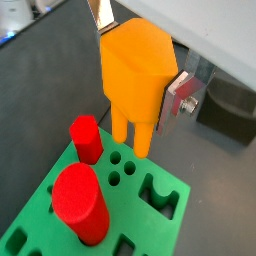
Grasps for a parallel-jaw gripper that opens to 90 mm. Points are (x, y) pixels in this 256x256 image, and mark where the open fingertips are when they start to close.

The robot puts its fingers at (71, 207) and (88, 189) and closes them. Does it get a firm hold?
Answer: No

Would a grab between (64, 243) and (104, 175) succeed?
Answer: Yes

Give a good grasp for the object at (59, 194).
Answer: [[56, 230], [104, 177]]

